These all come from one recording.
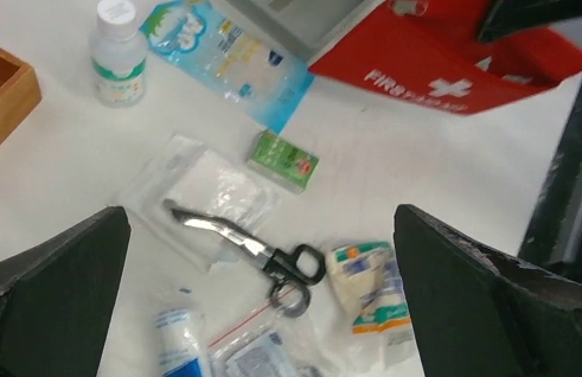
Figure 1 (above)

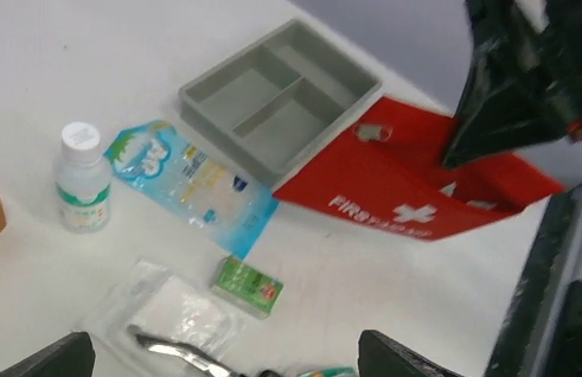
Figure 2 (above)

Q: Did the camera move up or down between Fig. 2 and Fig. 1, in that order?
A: down
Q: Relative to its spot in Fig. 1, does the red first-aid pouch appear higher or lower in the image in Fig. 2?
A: lower
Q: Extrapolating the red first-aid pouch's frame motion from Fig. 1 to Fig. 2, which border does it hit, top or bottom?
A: bottom
